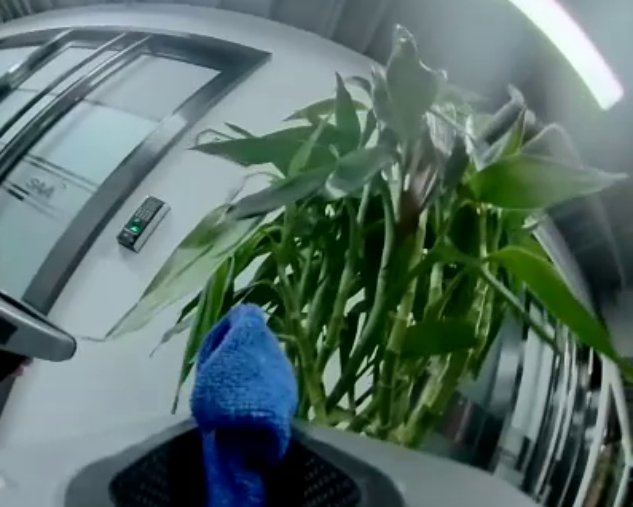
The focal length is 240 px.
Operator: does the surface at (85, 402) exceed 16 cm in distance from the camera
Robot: Yes.
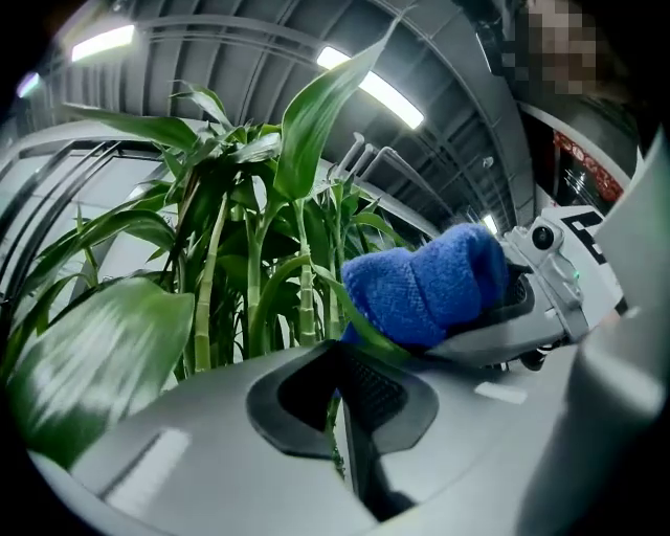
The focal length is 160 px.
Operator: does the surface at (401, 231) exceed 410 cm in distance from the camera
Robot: No.
